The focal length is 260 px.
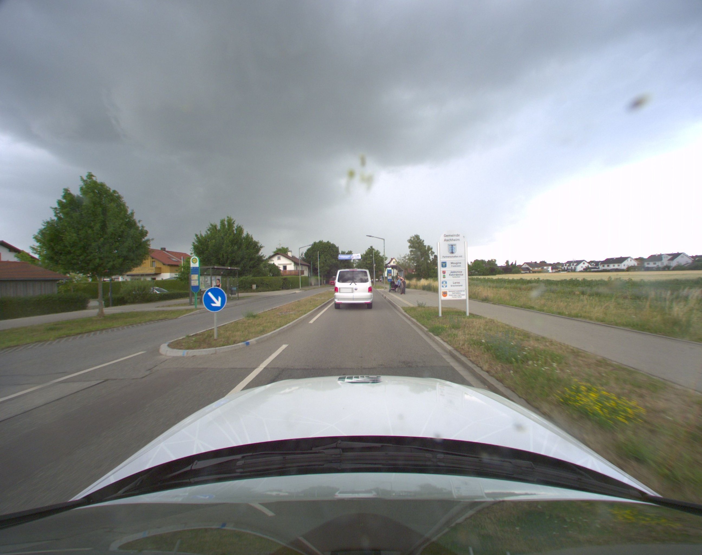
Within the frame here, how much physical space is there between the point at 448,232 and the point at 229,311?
11.3m

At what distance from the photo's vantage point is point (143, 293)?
20.2 meters

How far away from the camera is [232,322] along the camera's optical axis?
8780 millimetres

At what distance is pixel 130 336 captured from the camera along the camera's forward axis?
7815mm

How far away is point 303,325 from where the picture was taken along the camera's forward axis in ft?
27.7

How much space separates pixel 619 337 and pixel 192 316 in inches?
588

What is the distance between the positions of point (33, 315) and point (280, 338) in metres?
18.0

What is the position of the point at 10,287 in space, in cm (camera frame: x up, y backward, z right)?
(-64, -1489, -1960)

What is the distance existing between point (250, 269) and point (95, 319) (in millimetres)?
11544

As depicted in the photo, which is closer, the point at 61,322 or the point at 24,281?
the point at 61,322

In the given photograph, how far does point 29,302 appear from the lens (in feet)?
47.0

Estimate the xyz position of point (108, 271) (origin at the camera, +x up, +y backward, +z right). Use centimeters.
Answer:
(23, -1297, -1221)

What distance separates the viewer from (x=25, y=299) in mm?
14329

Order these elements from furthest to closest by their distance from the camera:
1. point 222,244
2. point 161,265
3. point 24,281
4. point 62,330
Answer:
point 161,265 > point 222,244 > point 24,281 > point 62,330

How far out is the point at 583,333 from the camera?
6353mm

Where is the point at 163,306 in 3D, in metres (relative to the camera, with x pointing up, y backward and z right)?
(-2.12, -18.77, -13.78)

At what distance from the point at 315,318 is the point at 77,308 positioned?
17782 mm

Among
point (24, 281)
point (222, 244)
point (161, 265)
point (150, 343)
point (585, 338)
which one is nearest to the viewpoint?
point (585, 338)

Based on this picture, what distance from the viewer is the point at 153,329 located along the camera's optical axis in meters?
8.83

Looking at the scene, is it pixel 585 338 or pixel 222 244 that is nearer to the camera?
pixel 585 338

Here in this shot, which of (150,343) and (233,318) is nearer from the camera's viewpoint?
(150,343)

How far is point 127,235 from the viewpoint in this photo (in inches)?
493

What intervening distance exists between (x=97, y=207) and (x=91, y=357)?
10.5m
